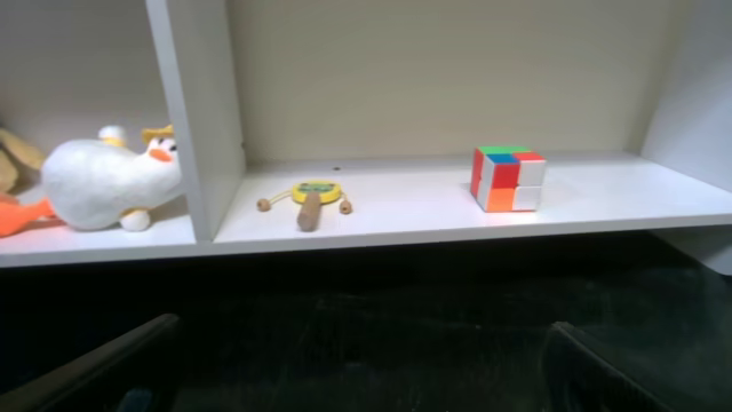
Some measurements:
Prompt: Sideways adjustment for the small yellow rattle drum? Use metres. Format: JSON Use signs: + is right.
Response: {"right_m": -0.054}

Prompt: By how much should the gripper move forward to bring its tips level with the white plush duck? Use metres. Format: JSON
Response: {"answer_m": 0.193}

Prompt: If the end effector travels 0.55 metres straight along where it's pointed, does it stop short of the small yellow rattle drum? Format: JSON
Response: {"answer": false}

Prompt: The multicoloured puzzle cube closer than 0.14 metres to the fingertips? Format: JSON
Response: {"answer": false}

